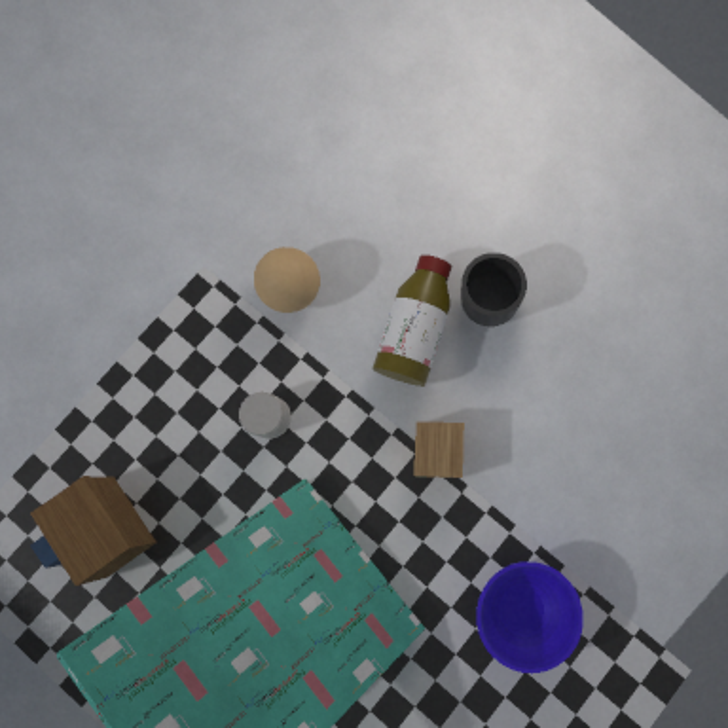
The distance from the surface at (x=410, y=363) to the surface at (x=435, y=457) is 81 mm.
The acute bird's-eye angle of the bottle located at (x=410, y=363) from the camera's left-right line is 72°.
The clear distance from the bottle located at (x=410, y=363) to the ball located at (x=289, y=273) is 66 mm.
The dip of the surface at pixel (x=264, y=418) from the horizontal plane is 0°.
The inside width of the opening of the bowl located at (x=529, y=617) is 77 mm.
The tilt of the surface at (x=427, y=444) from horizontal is 0°.
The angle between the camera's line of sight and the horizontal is 79°.
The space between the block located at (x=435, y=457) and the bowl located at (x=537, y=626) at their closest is 78 mm.
